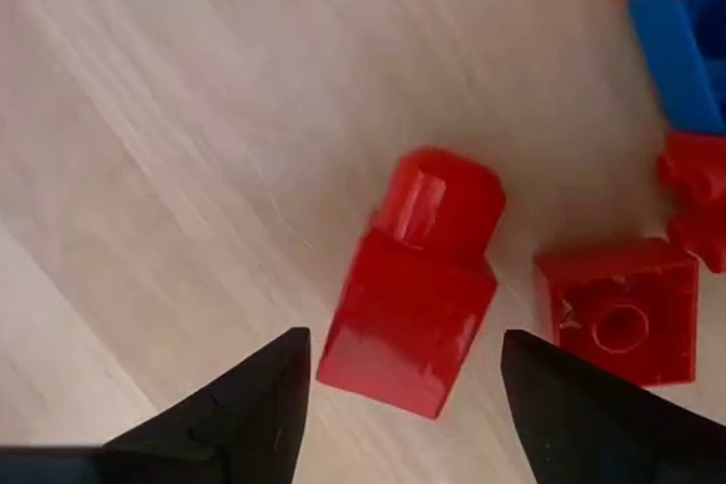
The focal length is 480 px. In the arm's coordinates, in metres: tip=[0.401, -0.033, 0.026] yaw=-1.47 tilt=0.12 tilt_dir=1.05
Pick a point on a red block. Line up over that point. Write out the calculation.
Red block: pixel (420, 281)
Going straight down, the gripper lands at: (412, 349)
Gap right in the image ≈ 0.002 m
Gap up in the image ≈ 0.017 m
Image right, in the arm's axes = (cos(yaw), sin(yaw)) = (cos(-1.47), sin(-1.47)) = (0.101, -0.995)
Image up, in the arm's axes = (-sin(yaw), cos(yaw)) = (0.995, 0.101)
Move = gap right · image right + gap up · image up = 0.002 · (0.101, -0.995) + 0.017 · (0.995, 0.101) = (0.017, 0.000) m
Target = tip + move = (0.401, -0.033) + (0.017, 0.000) = (0.418, -0.033) m
Distance to move = √(0.017² + 0.000²) = 0.017 m
Lined up already (within 0.02 m)? 0.017 < 0.02, so yes
